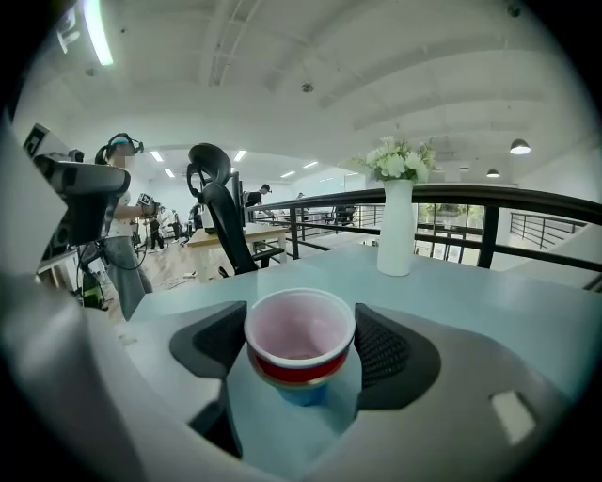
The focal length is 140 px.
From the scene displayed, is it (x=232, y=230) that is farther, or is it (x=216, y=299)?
(x=232, y=230)

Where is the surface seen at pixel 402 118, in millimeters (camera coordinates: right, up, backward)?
(2699, 3196, -2707)

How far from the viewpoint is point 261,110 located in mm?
2262

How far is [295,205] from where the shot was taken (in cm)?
133.4

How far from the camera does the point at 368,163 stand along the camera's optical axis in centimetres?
30.4

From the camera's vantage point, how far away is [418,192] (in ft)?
1.704

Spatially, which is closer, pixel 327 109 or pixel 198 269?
pixel 198 269

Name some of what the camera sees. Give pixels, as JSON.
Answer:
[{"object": "dark railing", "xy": [488, 203]}]

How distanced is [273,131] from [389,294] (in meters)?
3.342

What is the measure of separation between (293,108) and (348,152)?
6.844 feet

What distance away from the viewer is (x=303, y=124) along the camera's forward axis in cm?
283.3

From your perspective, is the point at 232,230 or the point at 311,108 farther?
the point at 311,108

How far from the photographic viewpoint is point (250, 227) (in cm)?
145.7

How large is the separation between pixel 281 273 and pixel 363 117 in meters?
4.676

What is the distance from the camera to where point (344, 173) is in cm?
491.9

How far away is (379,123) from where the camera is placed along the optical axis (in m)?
3.195

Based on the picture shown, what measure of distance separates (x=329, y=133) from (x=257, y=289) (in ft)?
13.802

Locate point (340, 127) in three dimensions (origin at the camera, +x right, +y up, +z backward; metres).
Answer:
(1.089, 3.072, -3.387)
